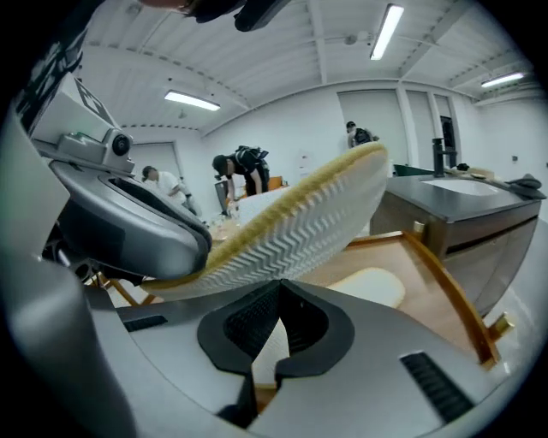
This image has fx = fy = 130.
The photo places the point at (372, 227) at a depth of 0.6 m.
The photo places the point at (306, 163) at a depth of 2.7 m.
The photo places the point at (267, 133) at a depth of 2.9 m.
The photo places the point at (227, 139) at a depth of 3.2 m.
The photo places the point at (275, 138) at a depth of 2.9 m.
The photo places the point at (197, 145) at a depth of 3.2 m.
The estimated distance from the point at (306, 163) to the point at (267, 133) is 1.3 m.
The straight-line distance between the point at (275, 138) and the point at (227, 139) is 1.5 m.
